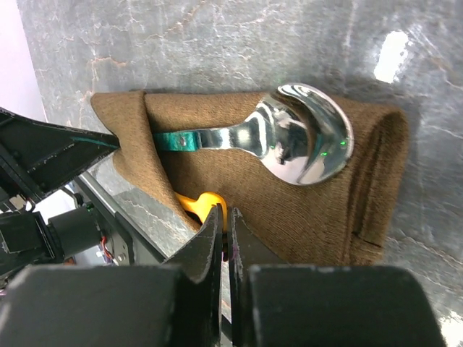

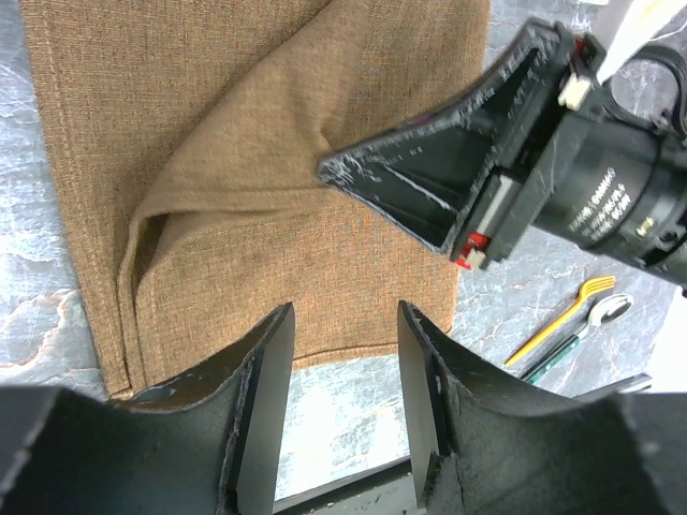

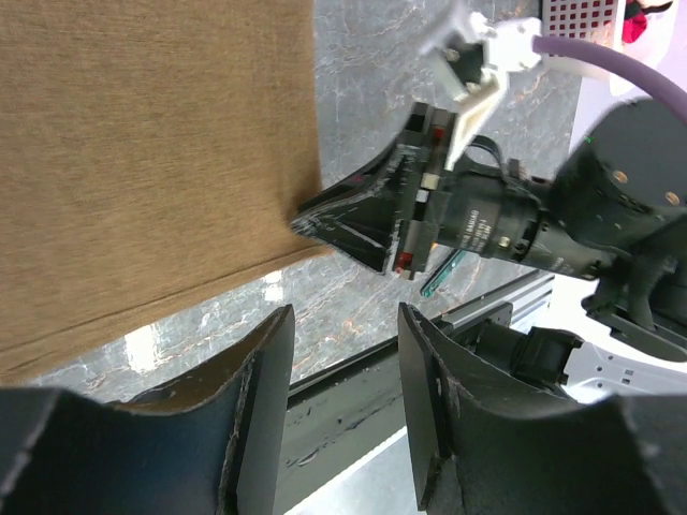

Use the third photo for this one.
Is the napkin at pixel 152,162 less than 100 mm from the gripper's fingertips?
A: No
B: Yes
A: No
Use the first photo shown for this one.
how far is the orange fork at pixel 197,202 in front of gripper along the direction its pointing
16 mm
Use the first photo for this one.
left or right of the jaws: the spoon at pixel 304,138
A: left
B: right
B: right
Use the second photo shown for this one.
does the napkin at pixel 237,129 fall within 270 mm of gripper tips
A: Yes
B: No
A: Yes
